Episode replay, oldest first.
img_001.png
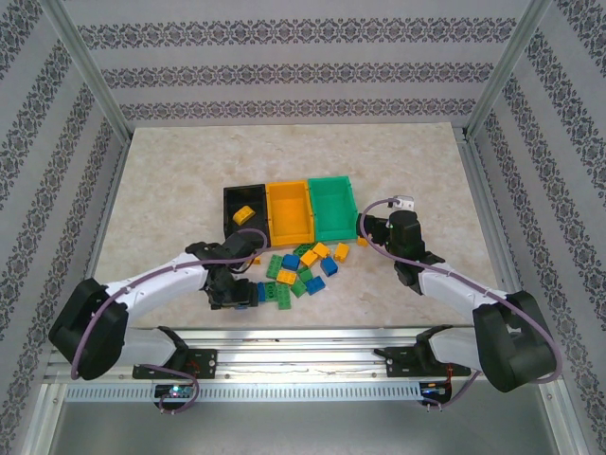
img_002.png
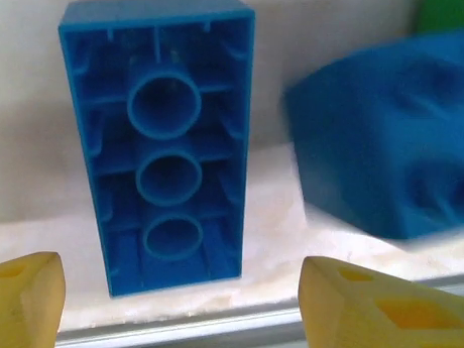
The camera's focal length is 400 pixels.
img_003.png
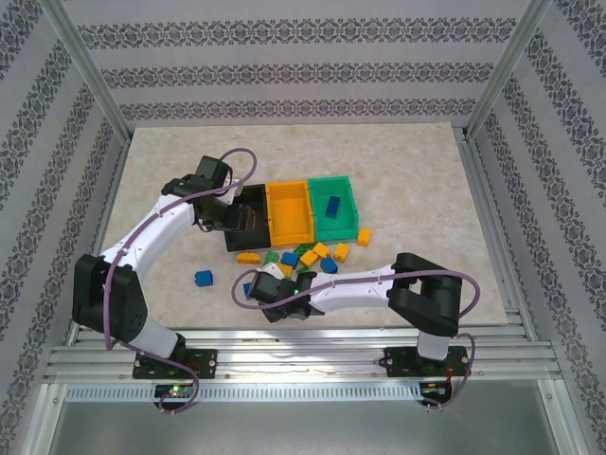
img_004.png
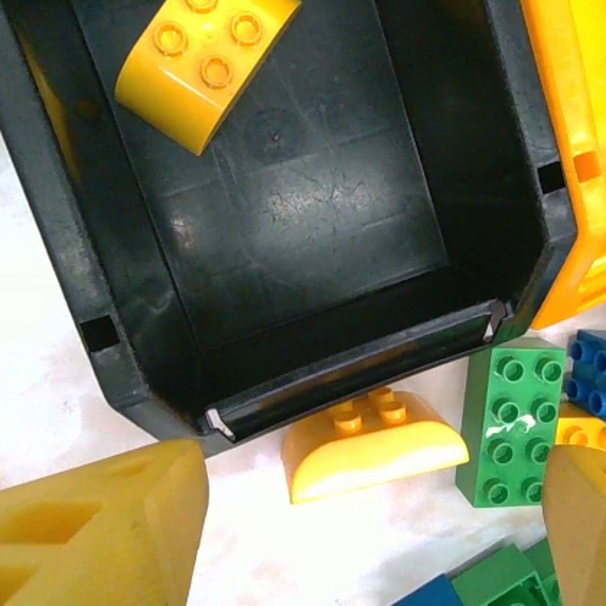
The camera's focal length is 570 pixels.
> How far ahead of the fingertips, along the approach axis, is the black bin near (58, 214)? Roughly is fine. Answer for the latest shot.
4 cm
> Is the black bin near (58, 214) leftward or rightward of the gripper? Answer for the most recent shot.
Left
